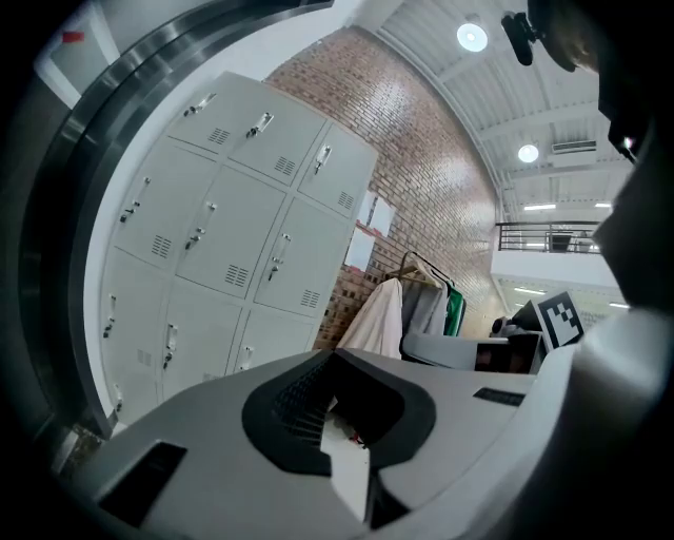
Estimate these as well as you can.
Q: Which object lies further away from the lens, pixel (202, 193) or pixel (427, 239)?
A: pixel (427, 239)
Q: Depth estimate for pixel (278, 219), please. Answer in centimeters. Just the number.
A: 54
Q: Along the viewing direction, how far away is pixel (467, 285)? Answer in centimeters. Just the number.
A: 239
